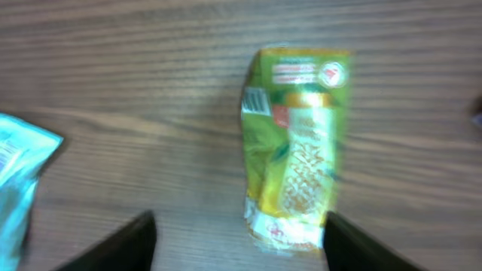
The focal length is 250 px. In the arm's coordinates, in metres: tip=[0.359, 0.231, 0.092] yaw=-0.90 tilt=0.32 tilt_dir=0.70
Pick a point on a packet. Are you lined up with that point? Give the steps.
Packet: at (295, 211)
Spot straight below the gripper: (240, 164)
Error right in the image ≈ 0.030 m
Error up in the image ≈ -0.011 m
Image right, in the arm's axes = (cos(yaw), sin(yaw)) = (cos(-0.90), sin(-0.90)) = (0.622, -0.783)
Image up, in the arm's axes = (-sin(yaw), cos(yaw)) = (0.783, 0.622)
Move = error right * image right + error up * image up = 0.030 * (0.622, -0.783) + (-0.011) * (0.783, 0.622) = (0.010, -0.030) m
Target = tip + move = (0.359, 0.231) + (0.010, -0.030) = (0.369, 0.201) m
Length of the move = sqrt(0.010^2 + (-0.030)^2) = 0.032 m
Lined up (within 0.02 m)? 0.032 >= 0.02, so no
